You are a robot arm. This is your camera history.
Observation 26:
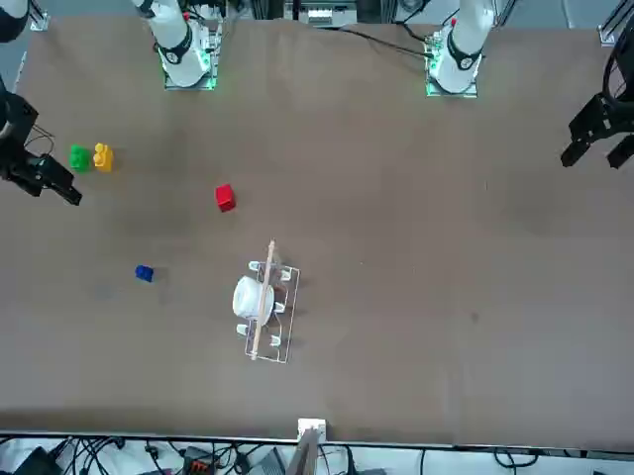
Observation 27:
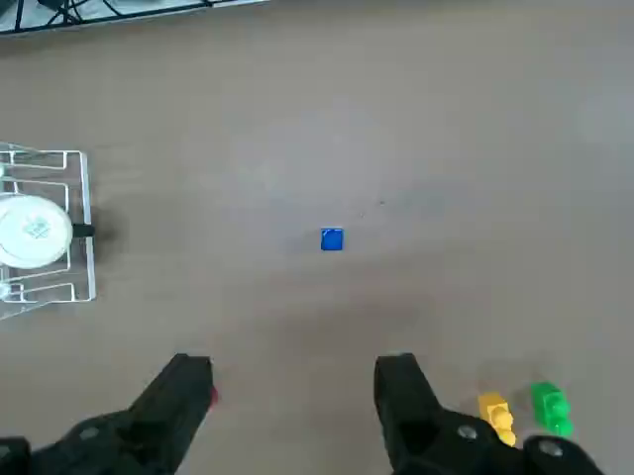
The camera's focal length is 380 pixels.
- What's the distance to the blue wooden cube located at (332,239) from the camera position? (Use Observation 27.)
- approximately 54 centimeters
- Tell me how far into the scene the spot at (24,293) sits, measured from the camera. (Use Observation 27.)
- approximately 58 centimeters
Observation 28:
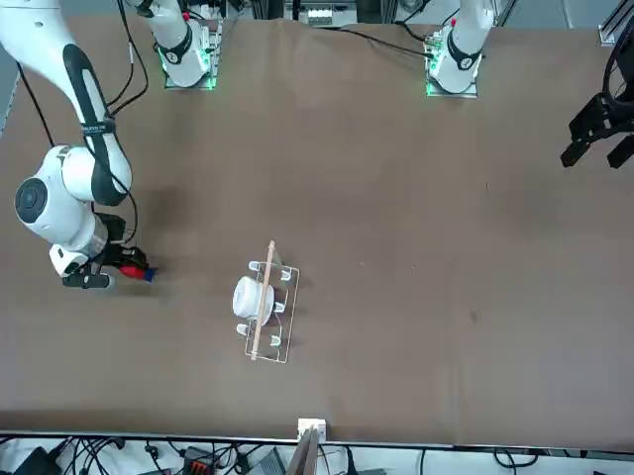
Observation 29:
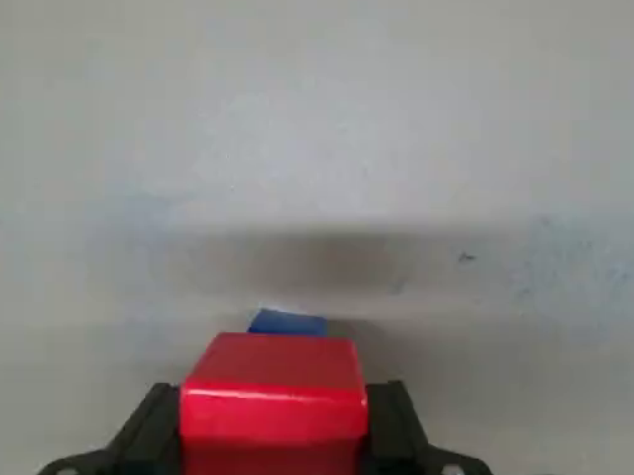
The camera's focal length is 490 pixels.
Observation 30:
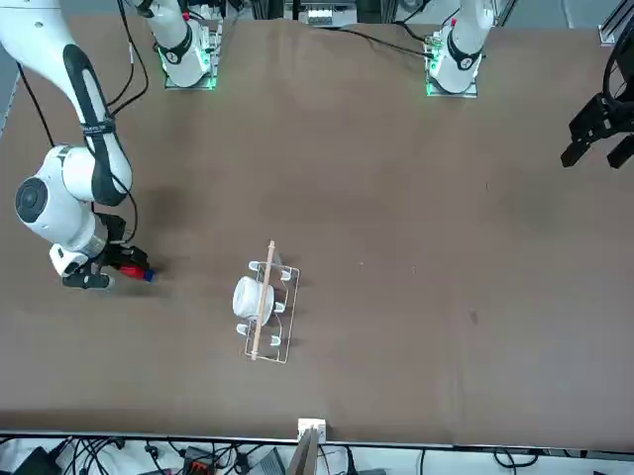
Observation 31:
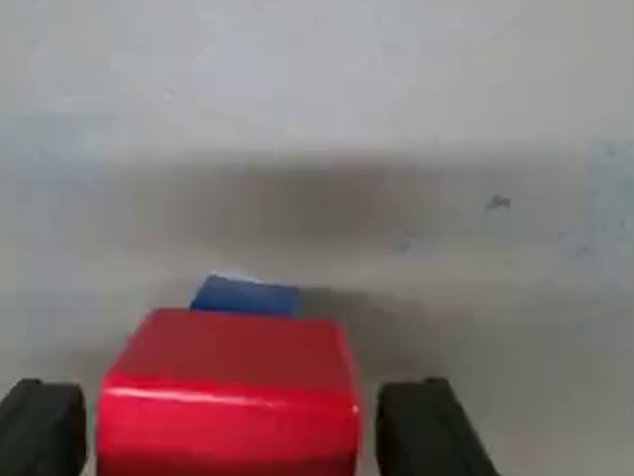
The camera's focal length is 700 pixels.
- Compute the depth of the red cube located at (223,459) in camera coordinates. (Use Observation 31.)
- approximately 13 centimeters
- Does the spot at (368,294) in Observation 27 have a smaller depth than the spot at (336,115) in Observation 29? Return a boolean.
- false
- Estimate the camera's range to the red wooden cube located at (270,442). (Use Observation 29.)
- approximately 12 centimeters
